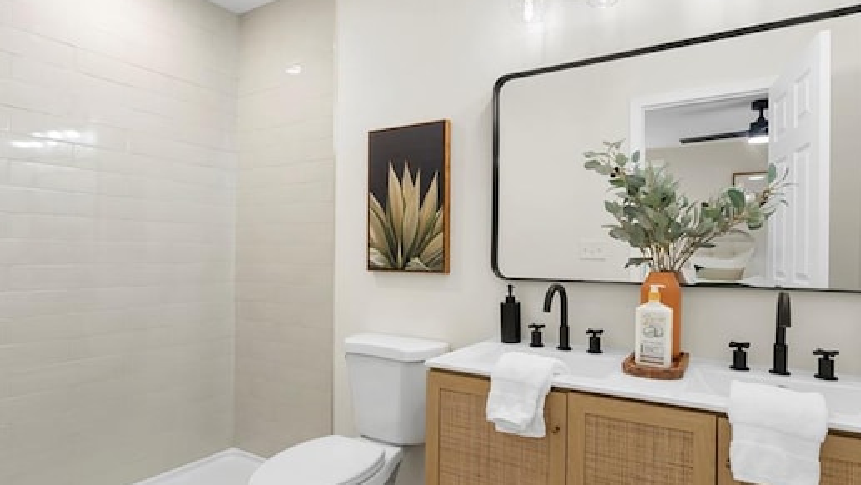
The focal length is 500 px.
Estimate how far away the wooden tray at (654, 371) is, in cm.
140.1
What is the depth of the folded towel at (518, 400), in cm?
136.6
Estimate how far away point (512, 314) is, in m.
1.87
